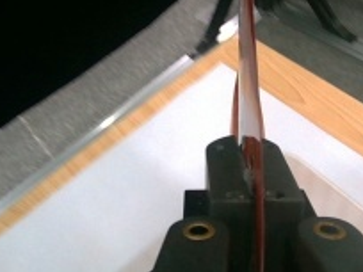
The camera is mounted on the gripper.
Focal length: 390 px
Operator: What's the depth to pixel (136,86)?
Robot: Roughly 144.2 centimeters.
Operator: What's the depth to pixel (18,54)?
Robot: Roughly 117.6 centimeters.
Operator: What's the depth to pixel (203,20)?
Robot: Roughly 154.6 centimeters.
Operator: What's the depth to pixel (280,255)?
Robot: Roughly 7.7 centimeters.
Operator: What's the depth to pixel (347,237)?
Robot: Roughly 6.6 centimeters.
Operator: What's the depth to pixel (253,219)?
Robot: Roughly 7.9 centimeters.
